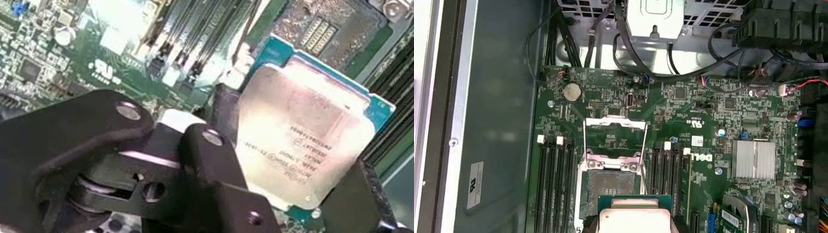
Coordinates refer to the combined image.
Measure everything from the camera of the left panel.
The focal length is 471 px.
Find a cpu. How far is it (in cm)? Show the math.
Pixel: (315, 126)
Edge pixels: (239, 97), (350, 165)
Size in the image = √((350 − 239)² + (165 − 97)²) = 130 px
Actual size ≈ 4.3 cm
Depth = focal length × actual size / size in the image = 471 × 4.3 / 130 = 15.6 cm
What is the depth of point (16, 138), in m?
0.084
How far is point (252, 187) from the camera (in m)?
0.161
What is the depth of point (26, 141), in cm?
8.5
